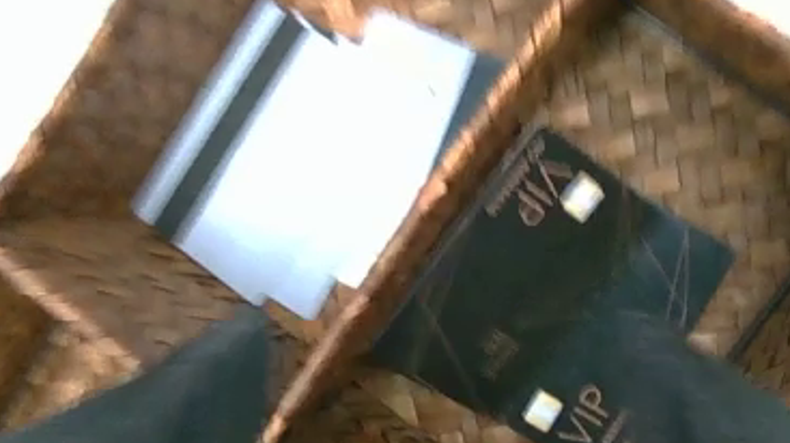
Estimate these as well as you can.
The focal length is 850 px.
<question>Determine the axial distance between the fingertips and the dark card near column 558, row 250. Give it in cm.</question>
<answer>About 8.5 centimetres along the axis.</answer>
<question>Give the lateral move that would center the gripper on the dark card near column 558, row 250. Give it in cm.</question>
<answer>Something like 3.1 centimetres to the right.</answer>
